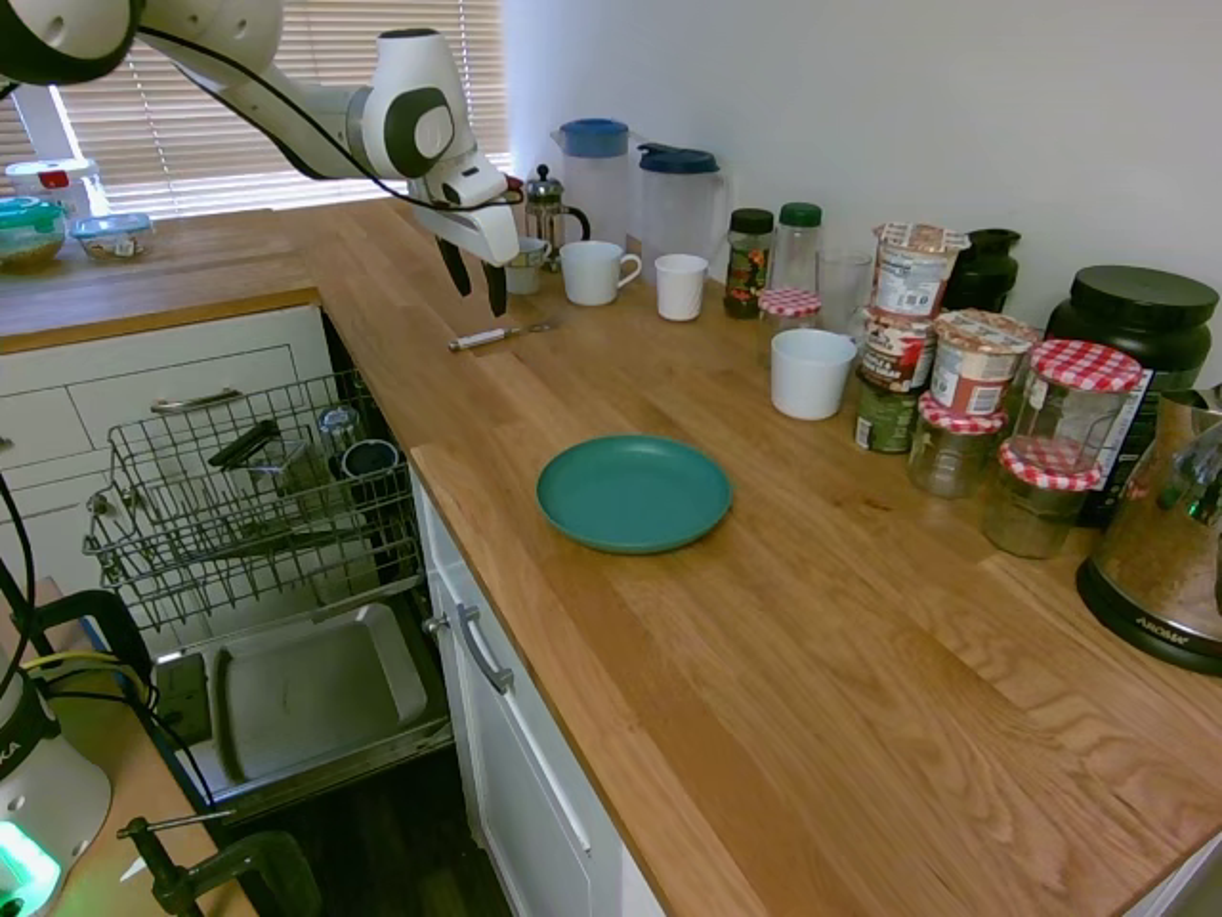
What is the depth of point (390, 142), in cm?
73.6
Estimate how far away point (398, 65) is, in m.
0.751
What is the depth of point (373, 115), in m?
0.730
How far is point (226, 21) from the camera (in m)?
0.536
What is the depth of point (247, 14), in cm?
54.4
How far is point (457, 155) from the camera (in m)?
0.844
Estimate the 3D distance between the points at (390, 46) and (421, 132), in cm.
9.6
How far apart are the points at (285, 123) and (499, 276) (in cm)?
29.3
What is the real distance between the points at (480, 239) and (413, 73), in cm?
19.2
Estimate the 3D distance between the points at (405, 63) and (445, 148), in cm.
8.6
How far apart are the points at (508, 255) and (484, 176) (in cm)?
9.2
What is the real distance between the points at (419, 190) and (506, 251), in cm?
12.7
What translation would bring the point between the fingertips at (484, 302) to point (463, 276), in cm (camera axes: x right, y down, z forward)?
-3.0, -3.8, 0.4
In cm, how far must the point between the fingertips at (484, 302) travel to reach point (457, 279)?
4.9
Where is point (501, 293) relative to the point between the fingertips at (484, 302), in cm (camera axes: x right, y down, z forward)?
3.2, -0.1, -5.5
